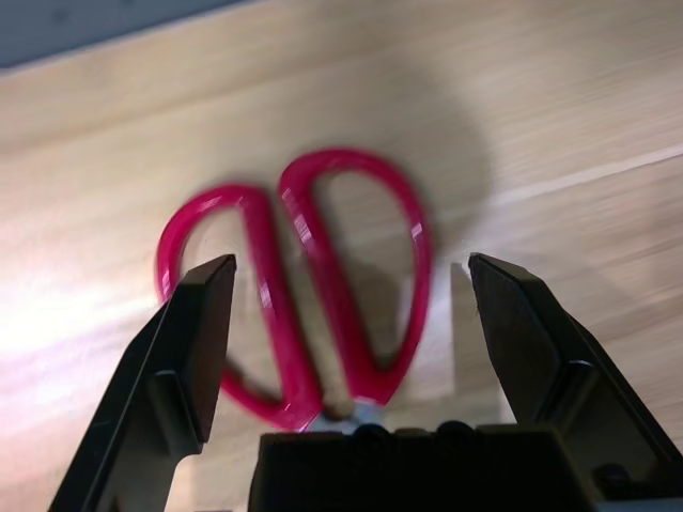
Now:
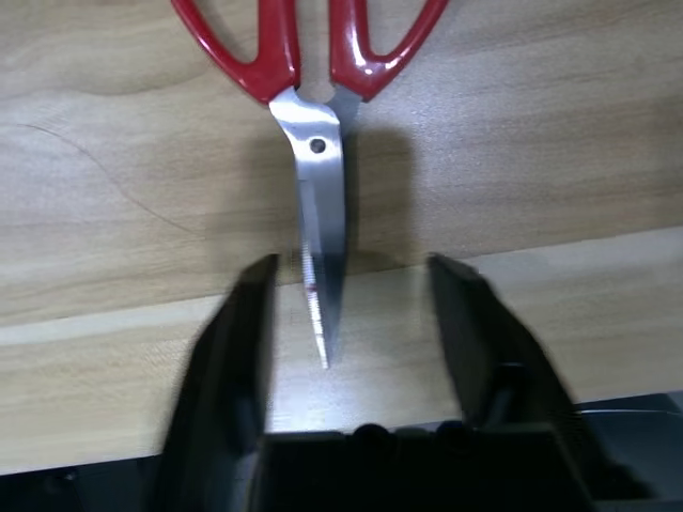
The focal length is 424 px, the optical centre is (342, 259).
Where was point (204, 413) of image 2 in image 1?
on the gripper
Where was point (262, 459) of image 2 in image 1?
on the gripper
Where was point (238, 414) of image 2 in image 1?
on the gripper
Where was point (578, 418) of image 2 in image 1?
on the gripper
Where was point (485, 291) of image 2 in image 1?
on the gripper
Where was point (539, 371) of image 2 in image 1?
on the gripper
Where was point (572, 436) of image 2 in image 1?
on the gripper
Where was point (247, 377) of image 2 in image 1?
on the gripper
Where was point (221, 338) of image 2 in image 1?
on the gripper
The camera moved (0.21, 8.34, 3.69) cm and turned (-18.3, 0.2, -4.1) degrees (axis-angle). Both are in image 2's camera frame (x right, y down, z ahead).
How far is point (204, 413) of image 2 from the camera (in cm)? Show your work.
Match in image 1: it moves with the camera, so can't triangulate
Estimated depth ~ 7.4 cm
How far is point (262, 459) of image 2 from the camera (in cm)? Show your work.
Match in image 1: it moves with the camera, so can't triangulate
Estimated depth ~ 6.1 cm
